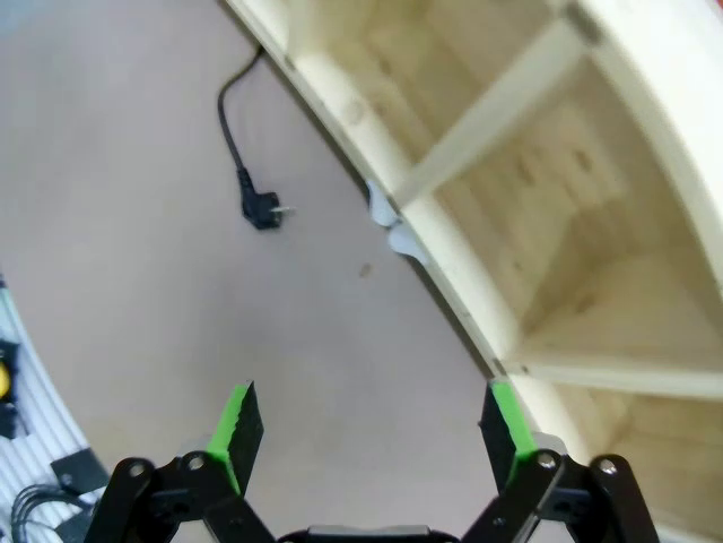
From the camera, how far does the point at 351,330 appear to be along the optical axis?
422 millimetres

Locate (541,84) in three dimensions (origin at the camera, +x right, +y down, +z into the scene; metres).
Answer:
(0.085, -0.093, 0.167)

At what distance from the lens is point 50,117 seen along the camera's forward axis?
368 mm

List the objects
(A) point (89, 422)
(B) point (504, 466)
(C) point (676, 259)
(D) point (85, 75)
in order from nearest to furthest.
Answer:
1. (B) point (504, 466)
2. (C) point (676, 259)
3. (A) point (89, 422)
4. (D) point (85, 75)

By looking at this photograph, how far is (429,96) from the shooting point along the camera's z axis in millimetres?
400

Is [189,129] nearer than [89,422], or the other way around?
[89,422]

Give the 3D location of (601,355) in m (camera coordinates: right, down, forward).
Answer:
(0.179, 0.056, 0.268)

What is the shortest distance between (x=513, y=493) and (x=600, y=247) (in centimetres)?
41.4

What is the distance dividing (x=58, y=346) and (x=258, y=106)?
34.4 cm

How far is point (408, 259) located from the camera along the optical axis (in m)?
0.445

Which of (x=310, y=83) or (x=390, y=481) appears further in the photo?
(x=390, y=481)

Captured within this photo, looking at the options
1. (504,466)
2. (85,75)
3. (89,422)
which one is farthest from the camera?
(85,75)

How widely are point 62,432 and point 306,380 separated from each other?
39.2cm

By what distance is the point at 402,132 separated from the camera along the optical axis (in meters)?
0.387

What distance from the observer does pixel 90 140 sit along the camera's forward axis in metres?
0.379

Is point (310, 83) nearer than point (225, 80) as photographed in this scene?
Yes

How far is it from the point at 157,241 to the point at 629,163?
1.551 feet

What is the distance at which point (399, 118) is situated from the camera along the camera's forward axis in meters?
0.388

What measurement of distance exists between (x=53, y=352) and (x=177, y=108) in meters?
0.302

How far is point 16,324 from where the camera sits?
0.448m

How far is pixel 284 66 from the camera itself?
38.9 cm

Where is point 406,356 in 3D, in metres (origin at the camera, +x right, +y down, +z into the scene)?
(0.047, 0.081, 0.431)

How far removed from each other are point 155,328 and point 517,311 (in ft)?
1.196
